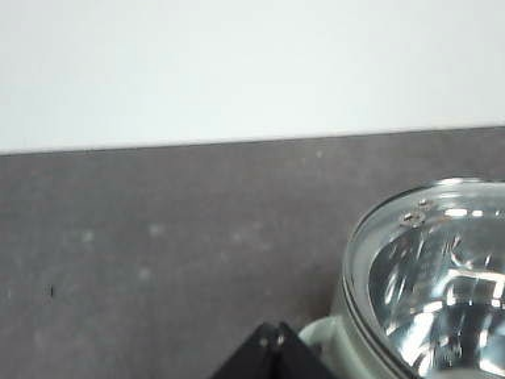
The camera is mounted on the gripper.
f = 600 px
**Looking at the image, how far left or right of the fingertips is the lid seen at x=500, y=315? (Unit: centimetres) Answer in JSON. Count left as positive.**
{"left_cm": -15.7}

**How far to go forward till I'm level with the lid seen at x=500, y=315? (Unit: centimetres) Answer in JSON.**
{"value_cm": 25.0}

